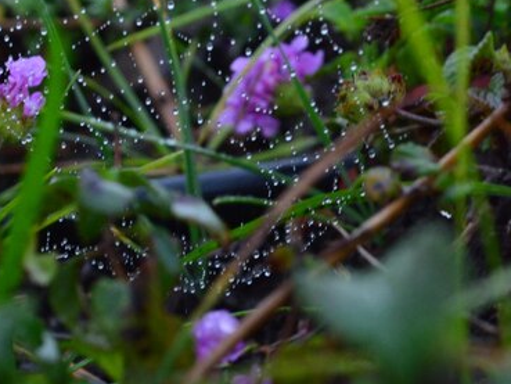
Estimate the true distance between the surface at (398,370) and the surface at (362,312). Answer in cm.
0.9

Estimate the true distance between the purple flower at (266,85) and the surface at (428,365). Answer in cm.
16.2

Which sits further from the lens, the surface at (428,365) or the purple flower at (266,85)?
purple flower at (266,85)

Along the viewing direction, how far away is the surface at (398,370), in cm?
21.8

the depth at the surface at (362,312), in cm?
21.8

